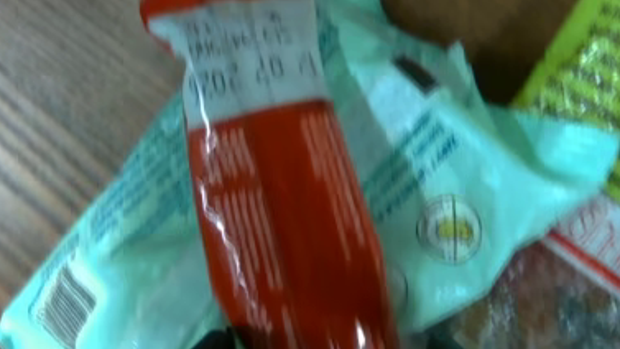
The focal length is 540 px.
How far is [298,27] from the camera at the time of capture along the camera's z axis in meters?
0.098

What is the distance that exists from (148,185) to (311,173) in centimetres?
4.0

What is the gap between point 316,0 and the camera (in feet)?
0.348

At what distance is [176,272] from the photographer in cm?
10.4

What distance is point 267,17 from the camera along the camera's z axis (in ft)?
0.314

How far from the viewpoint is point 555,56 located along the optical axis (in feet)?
0.378

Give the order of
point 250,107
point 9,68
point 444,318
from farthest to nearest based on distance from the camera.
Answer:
point 9,68, point 444,318, point 250,107

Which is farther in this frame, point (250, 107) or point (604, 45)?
point (604, 45)

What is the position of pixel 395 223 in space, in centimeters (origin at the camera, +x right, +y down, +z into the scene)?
(1.6, 0.9, 9.9)

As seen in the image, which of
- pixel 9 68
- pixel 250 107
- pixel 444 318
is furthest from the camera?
pixel 9 68

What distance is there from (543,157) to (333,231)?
4.2 cm

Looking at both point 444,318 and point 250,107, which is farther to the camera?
point 444,318

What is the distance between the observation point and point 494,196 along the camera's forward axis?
9.6 cm

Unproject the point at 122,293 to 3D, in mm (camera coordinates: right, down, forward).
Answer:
(-37, 23, 107)

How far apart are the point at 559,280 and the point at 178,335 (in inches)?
3.03

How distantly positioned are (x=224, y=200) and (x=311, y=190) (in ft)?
0.048

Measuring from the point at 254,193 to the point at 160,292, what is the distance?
0.031 m

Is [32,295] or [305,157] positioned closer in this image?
[305,157]

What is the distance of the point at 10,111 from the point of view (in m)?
0.141

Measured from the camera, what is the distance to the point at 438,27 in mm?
129

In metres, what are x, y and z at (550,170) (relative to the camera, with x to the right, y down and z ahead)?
(0.044, -0.001, 0.096)

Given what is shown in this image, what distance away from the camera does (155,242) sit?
0.358 ft
